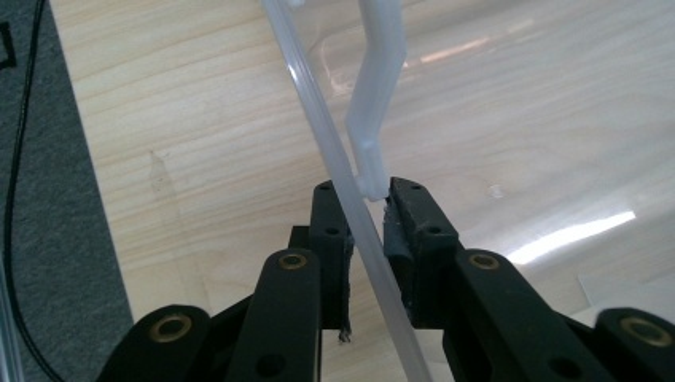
estimated depth of the point at (265, 74):
18 centimeters
front-most of the point at (66, 99), the point at (105, 204):
the point at (105, 204)
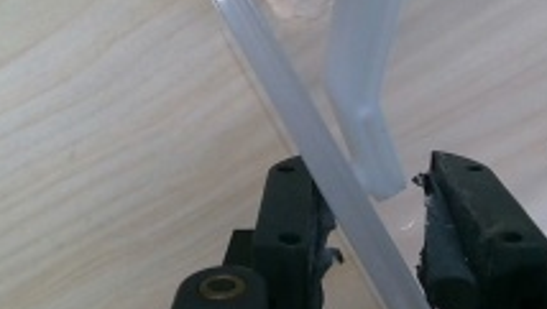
estimated depth of the point at (463, 49):
18 centimeters
